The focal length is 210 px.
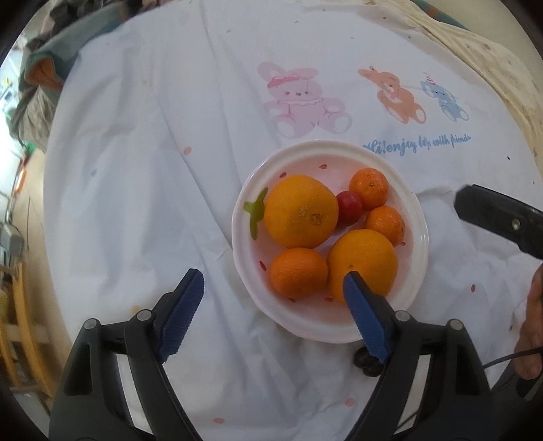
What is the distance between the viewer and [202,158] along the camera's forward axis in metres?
0.209

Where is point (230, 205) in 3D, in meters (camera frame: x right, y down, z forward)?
(-0.040, -0.012, 0.196)

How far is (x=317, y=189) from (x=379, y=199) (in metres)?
0.074

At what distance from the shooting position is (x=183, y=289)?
89 millimetres

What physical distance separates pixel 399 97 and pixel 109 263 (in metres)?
0.458

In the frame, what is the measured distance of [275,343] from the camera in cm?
15.3

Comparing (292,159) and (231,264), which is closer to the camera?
(231,264)

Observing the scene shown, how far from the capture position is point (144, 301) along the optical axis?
0.146 metres

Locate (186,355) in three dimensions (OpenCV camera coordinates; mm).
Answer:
(-73, 117, 139)

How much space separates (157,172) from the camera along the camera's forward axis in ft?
0.628

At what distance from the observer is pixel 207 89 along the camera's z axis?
0.239 meters

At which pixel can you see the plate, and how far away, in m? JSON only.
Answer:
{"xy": [416, 204], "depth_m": 0.189}

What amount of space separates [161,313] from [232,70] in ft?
1.049

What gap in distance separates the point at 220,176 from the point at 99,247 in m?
0.150

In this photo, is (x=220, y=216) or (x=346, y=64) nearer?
(x=220, y=216)

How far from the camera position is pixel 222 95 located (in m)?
0.238

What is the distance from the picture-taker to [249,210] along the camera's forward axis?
0.603 feet

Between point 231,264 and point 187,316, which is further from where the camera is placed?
point 231,264
